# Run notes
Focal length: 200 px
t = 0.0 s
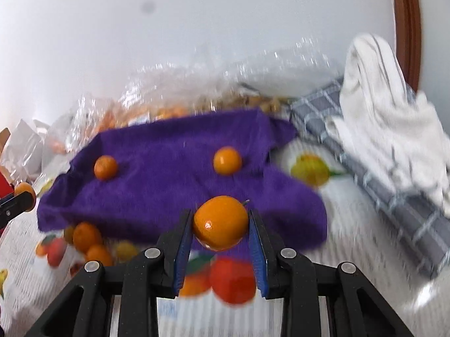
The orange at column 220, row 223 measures 3.1 cm across.
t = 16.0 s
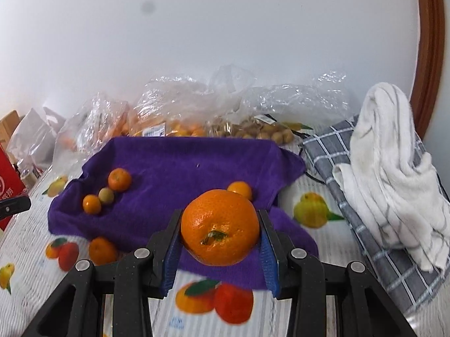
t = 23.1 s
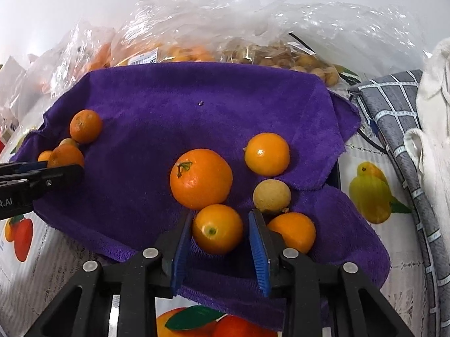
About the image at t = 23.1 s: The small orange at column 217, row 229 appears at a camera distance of 10.2 cm.
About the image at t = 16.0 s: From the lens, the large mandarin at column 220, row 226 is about 9.0 cm away.
